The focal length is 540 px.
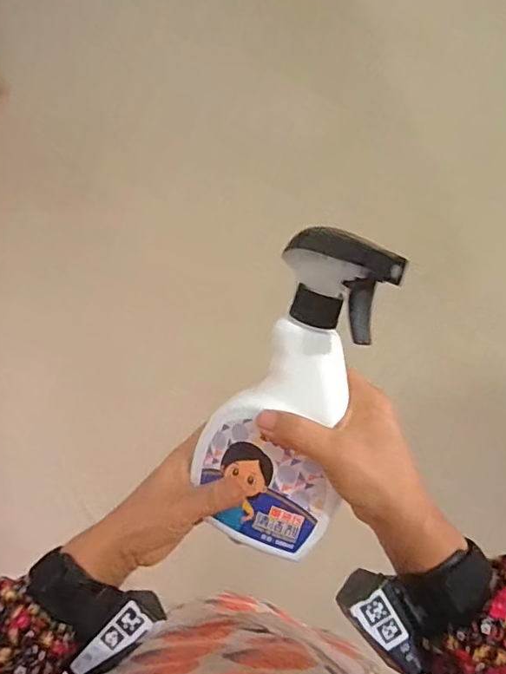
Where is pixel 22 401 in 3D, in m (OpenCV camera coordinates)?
(-0.670, 0.195, 1.649)

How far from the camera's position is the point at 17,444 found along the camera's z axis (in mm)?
1609

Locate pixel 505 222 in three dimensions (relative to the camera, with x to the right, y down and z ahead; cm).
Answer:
(98.0, -43.9, 208.0)

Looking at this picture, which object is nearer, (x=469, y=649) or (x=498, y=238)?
(x=469, y=649)

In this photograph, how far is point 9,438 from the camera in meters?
1.614

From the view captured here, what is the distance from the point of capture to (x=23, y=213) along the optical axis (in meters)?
1.742

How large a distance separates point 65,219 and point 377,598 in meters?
1.632

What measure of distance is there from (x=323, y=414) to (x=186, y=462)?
0.118 meters

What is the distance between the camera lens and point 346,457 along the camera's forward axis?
32.3 centimetres

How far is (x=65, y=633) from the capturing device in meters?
0.371

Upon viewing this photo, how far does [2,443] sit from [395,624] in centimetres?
153.0

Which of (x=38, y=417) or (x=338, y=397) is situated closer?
(x=338, y=397)

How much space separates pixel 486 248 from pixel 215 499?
203.1 cm

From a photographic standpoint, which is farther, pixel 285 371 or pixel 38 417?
pixel 38 417

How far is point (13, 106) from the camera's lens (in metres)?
1.863

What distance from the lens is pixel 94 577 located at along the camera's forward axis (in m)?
0.379

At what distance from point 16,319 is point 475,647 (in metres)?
1.655

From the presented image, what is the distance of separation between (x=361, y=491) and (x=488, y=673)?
130 millimetres

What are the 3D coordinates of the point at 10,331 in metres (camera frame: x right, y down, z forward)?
(-0.713, -0.008, 1.698)

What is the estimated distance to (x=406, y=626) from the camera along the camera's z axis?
316 mm

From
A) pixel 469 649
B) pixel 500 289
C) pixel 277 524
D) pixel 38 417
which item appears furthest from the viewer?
pixel 500 289

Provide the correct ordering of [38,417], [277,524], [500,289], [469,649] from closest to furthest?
[469,649] < [277,524] < [38,417] < [500,289]

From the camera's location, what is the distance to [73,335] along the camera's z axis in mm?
1686
